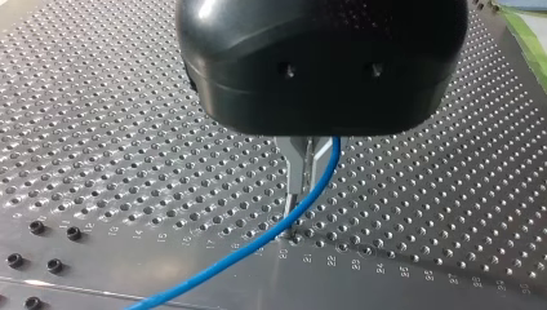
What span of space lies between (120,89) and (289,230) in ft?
0.884

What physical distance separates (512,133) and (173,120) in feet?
1.303

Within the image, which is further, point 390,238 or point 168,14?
point 168,14

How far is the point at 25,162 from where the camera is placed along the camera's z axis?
364 millimetres

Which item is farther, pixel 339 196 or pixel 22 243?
pixel 339 196

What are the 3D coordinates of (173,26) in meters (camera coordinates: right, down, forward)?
(-0.154, -0.207, 0.579)

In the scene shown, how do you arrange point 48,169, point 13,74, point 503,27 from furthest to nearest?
point 503,27, point 13,74, point 48,169

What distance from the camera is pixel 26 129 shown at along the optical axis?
39.4 centimetres

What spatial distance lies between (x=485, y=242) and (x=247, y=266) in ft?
0.710

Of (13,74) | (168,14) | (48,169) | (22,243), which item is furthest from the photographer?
(168,14)

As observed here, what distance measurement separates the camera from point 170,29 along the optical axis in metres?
0.574

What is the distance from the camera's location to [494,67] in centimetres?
58.8

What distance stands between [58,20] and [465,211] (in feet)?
1.903

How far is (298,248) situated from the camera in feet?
1.069

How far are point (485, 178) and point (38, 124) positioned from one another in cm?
46.5

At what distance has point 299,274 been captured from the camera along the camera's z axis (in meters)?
0.309

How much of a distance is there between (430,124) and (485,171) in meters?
0.084

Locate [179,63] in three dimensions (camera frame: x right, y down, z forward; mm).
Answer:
(-127, -134, 511)

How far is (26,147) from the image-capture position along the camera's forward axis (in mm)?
377

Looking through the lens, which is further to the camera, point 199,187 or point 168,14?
point 168,14

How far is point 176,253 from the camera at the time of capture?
311 millimetres

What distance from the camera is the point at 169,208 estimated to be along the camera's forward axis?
343 millimetres

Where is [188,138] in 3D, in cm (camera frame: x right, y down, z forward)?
(-9.3, -3.0, 40.8)
